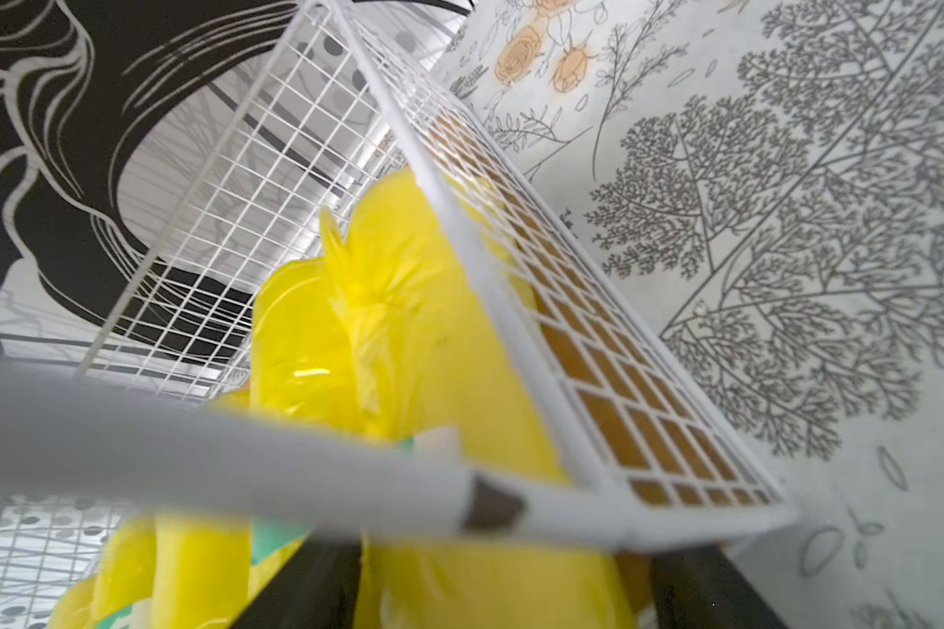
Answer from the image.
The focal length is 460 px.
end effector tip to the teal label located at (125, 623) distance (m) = 0.163
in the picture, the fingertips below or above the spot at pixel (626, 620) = above
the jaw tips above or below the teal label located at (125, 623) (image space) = above
